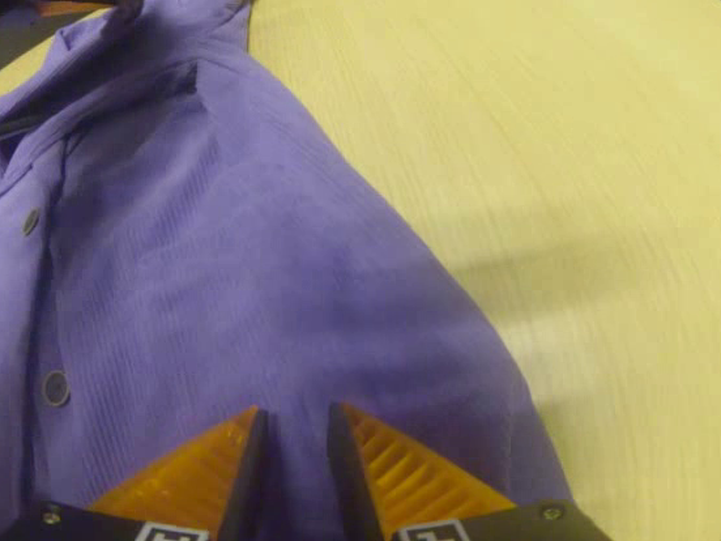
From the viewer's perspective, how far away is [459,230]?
0.166m

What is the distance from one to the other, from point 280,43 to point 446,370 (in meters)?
0.258

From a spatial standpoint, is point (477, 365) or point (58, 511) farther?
point (477, 365)

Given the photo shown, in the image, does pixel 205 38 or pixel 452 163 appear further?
pixel 205 38

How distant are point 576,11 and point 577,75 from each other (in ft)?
0.304

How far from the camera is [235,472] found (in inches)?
3.89

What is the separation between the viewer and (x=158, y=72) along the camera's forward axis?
0.225m

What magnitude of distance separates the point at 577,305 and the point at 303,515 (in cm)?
12.9

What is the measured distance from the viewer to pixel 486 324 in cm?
14.4

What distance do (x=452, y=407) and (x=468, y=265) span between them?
0.200ft

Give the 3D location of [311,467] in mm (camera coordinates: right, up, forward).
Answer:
(-14, -75, 125)

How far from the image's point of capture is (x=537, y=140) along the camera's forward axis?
17.7 cm

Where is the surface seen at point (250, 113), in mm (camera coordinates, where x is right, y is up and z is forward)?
(-55, 92, 196)

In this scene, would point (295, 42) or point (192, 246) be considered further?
point (295, 42)

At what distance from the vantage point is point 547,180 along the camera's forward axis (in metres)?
0.167

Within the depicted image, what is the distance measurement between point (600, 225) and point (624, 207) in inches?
0.71

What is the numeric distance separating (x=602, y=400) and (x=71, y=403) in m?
0.219

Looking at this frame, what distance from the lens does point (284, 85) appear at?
0.208 m

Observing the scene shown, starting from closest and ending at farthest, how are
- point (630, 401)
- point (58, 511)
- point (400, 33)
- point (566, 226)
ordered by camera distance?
1. point (58, 511)
2. point (630, 401)
3. point (566, 226)
4. point (400, 33)

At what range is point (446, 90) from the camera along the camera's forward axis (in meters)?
0.199

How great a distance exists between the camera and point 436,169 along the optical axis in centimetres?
18.0

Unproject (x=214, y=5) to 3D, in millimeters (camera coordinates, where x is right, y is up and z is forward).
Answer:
(-110, 243, 258)

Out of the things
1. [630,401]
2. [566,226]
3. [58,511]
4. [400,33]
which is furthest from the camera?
[400,33]
